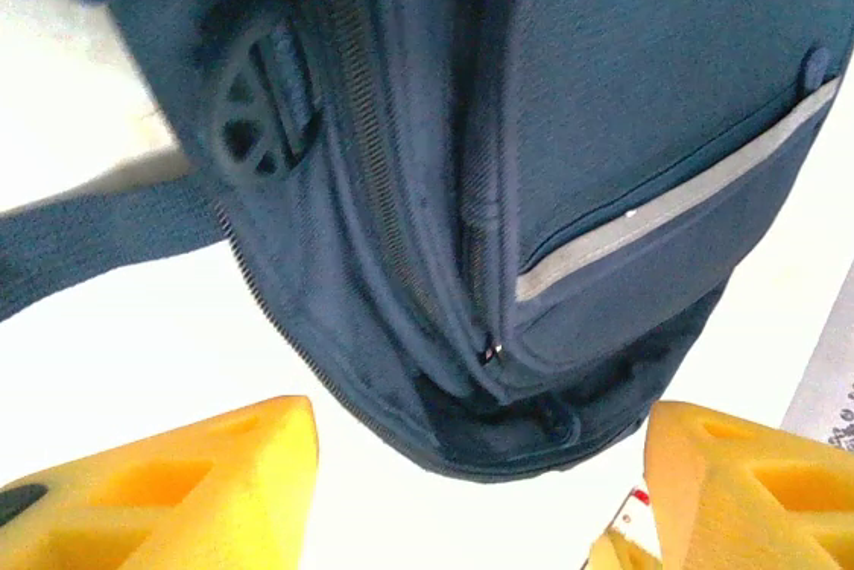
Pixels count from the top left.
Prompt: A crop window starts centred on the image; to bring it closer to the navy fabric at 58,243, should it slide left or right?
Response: left

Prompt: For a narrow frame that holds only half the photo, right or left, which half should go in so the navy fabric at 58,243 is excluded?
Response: right

